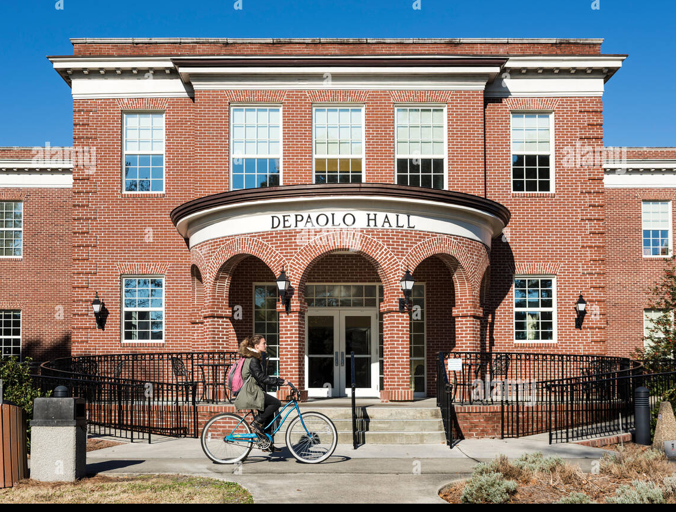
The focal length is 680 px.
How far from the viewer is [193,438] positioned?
14236 mm

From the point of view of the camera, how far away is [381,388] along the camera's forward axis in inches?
750

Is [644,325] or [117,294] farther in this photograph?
[644,325]

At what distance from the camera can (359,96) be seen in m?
19.8

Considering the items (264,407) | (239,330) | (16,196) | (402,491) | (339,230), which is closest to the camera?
(402,491)

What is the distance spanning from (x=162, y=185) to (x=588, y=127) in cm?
1281

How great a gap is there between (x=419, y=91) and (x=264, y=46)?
16.2 ft

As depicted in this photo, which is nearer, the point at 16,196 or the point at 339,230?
the point at 339,230

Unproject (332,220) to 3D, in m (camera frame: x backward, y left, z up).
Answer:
(-15.84, 0.14, 0.82)

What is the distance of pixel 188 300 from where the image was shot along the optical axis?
19.6 m

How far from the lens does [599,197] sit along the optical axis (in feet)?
66.9

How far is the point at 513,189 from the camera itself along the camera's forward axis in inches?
802

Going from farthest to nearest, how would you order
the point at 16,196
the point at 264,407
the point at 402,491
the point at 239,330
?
the point at 16,196 → the point at 239,330 → the point at 264,407 → the point at 402,491

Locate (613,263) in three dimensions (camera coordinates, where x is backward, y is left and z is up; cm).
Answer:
(-2721, -1094, -29)

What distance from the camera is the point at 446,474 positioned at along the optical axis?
10114mm

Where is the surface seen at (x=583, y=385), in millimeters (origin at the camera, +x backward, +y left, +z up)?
(-15904, -5717, -3013)

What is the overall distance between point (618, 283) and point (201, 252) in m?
17.5

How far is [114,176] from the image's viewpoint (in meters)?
20.0

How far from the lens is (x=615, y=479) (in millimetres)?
8975

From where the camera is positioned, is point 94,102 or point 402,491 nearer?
point 402,491

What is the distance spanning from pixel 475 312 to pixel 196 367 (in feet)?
24.3

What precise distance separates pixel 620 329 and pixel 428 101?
13.0m

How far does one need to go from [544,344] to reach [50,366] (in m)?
13.5
